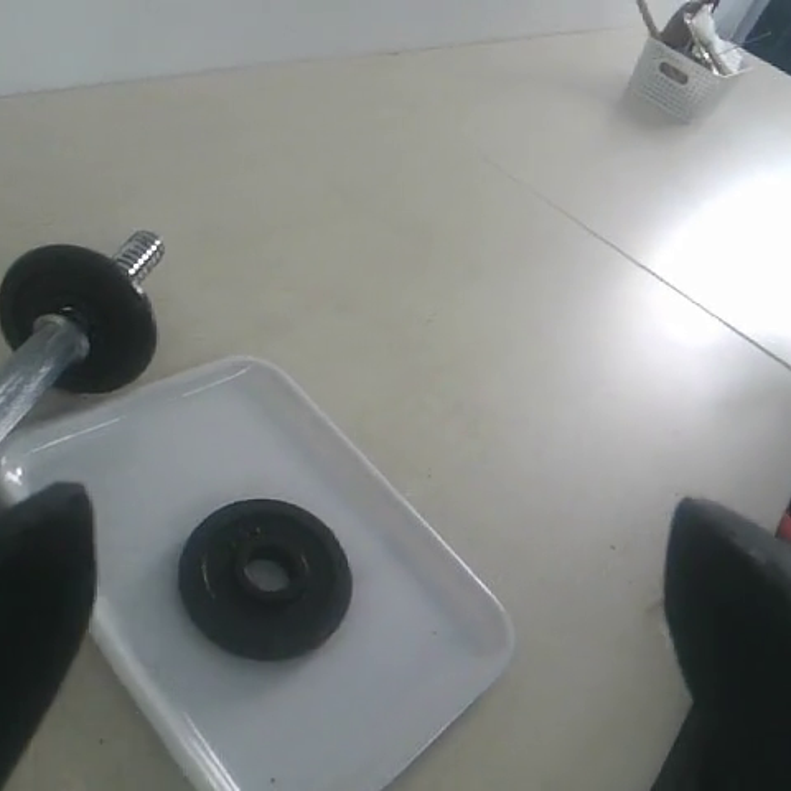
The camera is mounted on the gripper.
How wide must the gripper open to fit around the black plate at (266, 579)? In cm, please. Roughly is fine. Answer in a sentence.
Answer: To grasp the black plate at (266, 579), the gripper must open about 9 cm.
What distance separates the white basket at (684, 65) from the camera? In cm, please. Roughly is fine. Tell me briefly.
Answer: The white basket at (684, 65) sits 122 cm from the camera.
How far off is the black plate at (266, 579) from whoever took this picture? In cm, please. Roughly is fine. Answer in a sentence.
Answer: The estimated depth of the black plate at (266, 579) from the camera is 43 cm.
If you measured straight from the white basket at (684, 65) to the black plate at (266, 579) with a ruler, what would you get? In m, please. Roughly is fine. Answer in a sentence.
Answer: The Euclidean distance from the white basket at (684, 65) to the black plate at (266, 579) measures 1.08 m.
